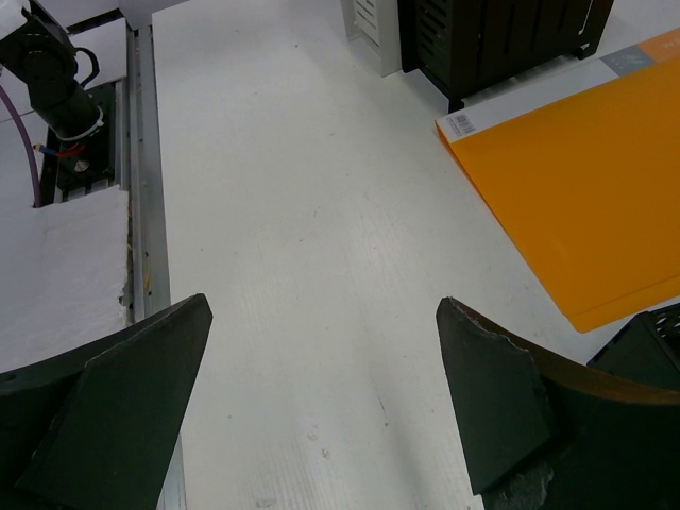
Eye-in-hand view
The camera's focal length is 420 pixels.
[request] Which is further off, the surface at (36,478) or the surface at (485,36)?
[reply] The surface at (485,36)
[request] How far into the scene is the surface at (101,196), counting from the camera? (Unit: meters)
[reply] 0.49 meters
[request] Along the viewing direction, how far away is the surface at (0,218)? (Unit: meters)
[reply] 0.50 meters
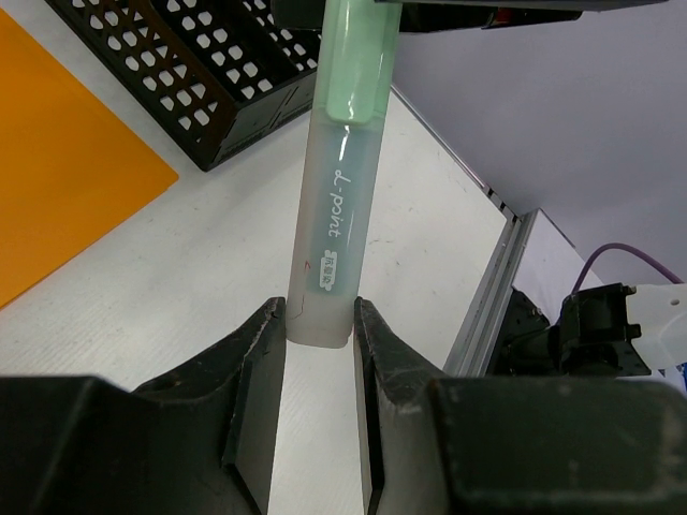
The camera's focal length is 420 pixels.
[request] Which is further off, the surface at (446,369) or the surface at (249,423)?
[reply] The surface at (446,369)
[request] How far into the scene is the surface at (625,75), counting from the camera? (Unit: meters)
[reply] 0.52 meters
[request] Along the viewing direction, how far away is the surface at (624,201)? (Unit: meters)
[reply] 0.61 meters
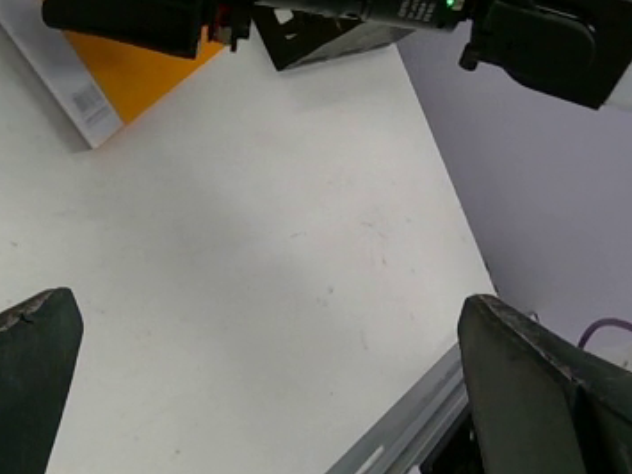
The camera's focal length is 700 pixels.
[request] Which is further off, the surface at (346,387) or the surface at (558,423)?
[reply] The surface at (346,387)
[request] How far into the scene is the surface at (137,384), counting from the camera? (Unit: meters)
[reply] 0.37 meters
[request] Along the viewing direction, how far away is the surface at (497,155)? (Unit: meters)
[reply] 0.86 meters
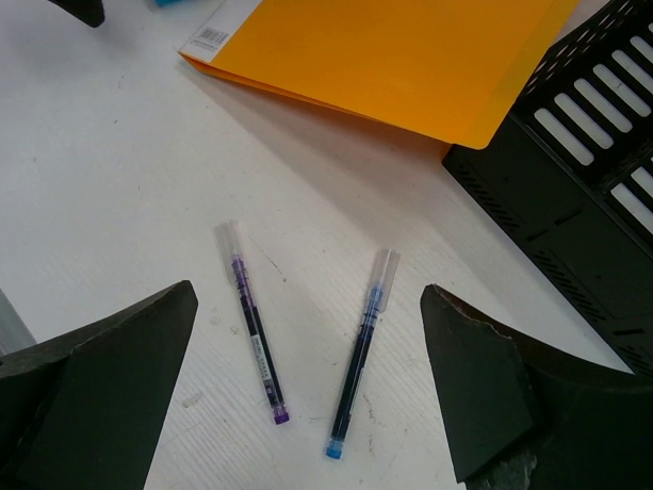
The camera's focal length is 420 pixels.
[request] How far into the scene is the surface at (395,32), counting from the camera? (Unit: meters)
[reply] 0.28 meters
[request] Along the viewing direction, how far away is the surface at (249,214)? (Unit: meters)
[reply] 0.31 meters
